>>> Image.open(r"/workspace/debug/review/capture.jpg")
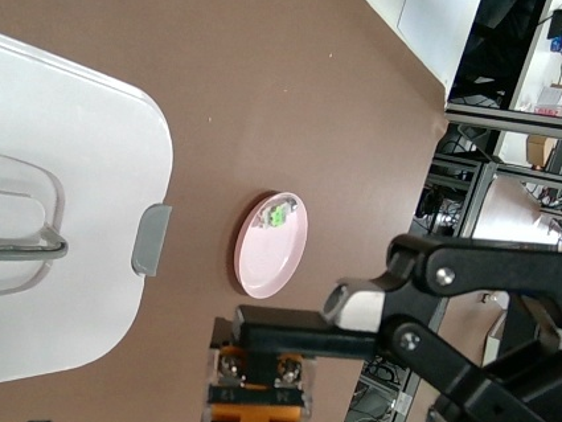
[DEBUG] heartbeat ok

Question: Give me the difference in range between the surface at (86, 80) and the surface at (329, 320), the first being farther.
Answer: about 18.6 cm

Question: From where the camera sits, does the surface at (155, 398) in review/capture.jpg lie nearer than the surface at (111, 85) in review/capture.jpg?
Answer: no

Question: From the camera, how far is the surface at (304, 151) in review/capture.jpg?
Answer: about 89.1 cm

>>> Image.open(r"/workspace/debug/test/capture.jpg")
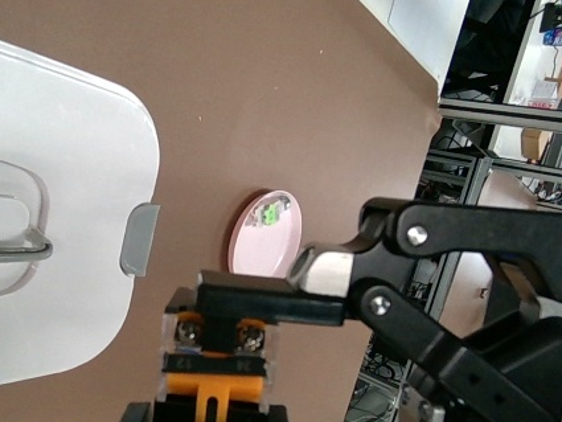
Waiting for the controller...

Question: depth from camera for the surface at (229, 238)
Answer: about 78.6 cm

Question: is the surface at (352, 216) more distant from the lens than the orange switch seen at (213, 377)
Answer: yes

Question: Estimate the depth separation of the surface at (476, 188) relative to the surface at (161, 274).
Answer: about 127.3 cm

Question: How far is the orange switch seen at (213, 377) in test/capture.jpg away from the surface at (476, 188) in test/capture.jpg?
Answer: about 197.5 cm

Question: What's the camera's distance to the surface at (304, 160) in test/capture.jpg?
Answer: about 91.2 cm

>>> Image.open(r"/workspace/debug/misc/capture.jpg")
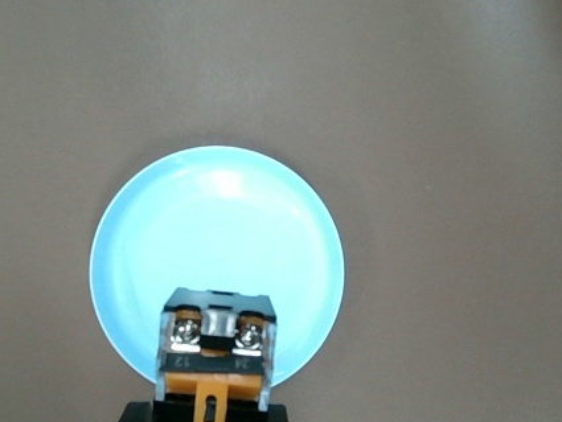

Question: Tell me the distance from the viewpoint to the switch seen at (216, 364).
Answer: about 12.9 cm

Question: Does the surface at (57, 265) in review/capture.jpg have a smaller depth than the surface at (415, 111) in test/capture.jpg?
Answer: yes

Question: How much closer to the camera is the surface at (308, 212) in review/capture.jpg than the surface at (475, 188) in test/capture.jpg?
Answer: 100.3 cm

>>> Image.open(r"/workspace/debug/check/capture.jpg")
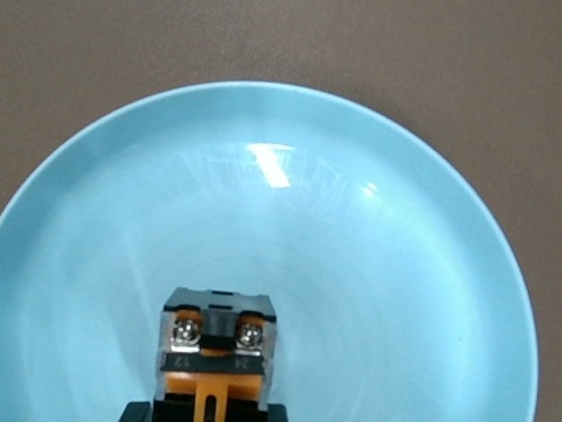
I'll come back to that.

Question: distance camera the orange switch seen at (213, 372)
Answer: about 12.7 cm

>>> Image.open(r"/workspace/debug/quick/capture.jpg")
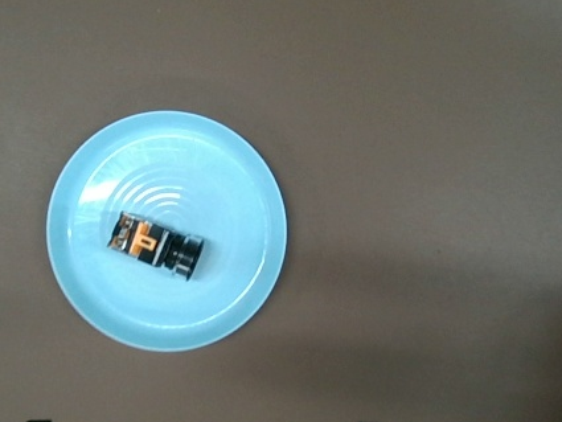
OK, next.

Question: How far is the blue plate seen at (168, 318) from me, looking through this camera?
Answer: about 40.0 cm

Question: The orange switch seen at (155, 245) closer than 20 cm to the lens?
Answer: no

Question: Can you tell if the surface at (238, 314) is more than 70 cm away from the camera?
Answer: no

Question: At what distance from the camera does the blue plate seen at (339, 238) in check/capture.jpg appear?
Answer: about 17.7 cm

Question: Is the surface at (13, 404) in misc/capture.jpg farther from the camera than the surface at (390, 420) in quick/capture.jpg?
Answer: no

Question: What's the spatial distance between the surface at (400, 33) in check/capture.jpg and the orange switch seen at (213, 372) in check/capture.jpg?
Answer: about 12.7 cm

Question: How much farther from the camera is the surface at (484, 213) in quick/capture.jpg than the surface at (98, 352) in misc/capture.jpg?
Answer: 5.7 cm

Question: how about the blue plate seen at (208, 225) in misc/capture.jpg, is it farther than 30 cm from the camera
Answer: yes

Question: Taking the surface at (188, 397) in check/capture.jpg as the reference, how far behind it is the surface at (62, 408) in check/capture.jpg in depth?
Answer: about 4.5 cm

